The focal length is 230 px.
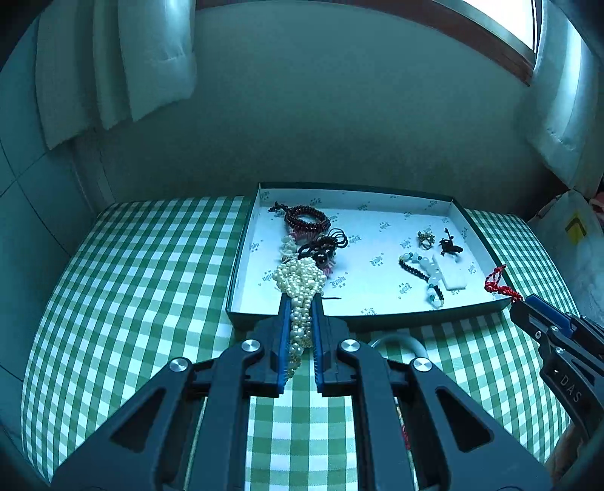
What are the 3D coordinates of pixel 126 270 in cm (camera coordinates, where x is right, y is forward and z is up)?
(-22.6, 24.0, -3.3)

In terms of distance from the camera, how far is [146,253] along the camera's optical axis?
264mm

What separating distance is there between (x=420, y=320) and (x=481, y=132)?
52.1 cm

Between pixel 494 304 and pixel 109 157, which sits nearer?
pixel 494 304

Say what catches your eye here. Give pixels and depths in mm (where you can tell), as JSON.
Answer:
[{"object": "white bangle", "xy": [398, 340]}, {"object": "shallow dark-green box", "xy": [410, 319], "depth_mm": 190}]

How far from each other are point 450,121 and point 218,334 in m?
0.58

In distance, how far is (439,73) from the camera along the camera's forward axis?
31.5 cm

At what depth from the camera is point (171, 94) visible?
0.24 m

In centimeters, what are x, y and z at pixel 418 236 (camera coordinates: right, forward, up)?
(16.6, 29.9, 1.3)

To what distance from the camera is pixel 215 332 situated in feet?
0.65

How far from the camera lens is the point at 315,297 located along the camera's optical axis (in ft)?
0.39

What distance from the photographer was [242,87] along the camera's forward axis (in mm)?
362

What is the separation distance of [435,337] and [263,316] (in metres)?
0.17

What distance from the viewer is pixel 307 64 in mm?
333

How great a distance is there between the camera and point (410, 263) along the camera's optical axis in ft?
0.88

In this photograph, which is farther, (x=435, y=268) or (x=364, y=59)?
(x=364, y=59)

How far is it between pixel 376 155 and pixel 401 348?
0.41 meters

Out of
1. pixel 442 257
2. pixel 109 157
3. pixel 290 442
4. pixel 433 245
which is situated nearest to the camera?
pixel 290 442
